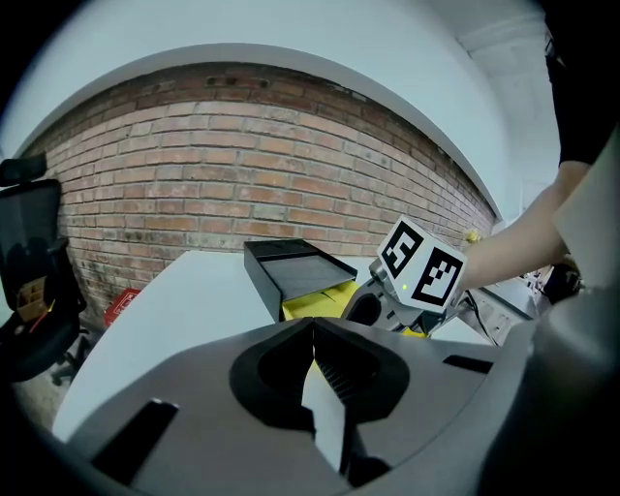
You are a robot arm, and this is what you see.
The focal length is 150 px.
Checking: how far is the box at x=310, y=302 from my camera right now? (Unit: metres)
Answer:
0.310
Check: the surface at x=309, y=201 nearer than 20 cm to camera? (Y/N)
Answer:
N
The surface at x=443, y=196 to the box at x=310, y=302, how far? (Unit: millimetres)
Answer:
1050
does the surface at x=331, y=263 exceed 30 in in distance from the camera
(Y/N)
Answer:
N
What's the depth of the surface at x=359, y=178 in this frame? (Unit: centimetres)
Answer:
54.9
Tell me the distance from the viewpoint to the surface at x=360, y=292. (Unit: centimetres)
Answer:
21.9
